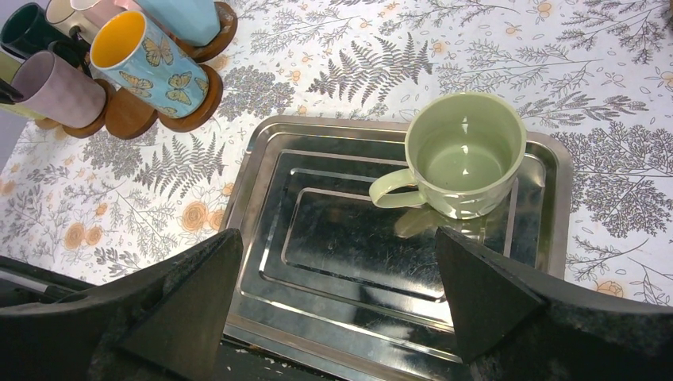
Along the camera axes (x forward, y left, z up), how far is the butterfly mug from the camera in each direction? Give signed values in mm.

(379, 227, 156)

